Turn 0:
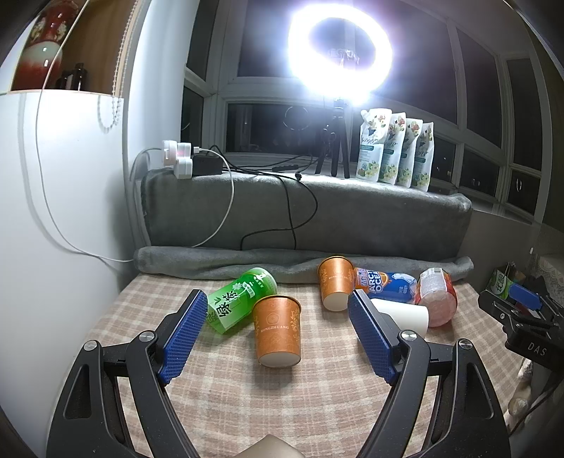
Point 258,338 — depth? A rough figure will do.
0.25 metres

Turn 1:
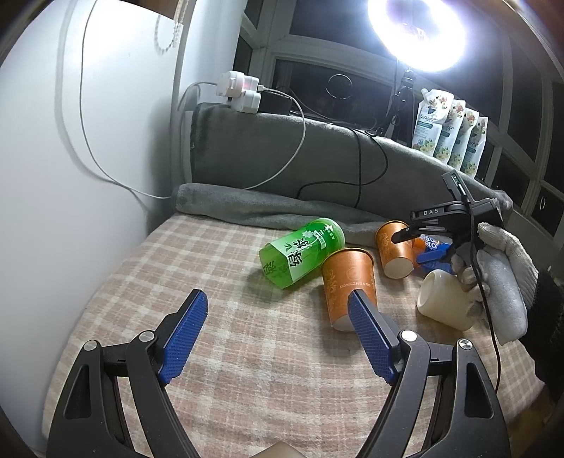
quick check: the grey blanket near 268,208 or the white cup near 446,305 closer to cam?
The white cup

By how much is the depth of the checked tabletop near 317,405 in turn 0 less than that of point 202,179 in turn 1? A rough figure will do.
0.22 metres

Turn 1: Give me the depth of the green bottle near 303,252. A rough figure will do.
0.26 metres

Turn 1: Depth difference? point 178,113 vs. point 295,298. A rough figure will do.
0.09 metres

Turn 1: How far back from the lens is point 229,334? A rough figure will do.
0.21 metres

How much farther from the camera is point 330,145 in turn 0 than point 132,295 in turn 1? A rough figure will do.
0.24 metres

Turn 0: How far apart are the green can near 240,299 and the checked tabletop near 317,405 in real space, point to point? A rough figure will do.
0.18 metres

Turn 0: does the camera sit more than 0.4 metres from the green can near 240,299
No

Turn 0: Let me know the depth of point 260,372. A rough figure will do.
0.24 metres

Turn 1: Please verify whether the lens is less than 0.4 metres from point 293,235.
Yes

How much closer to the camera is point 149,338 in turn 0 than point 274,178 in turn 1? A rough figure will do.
0.33 metres

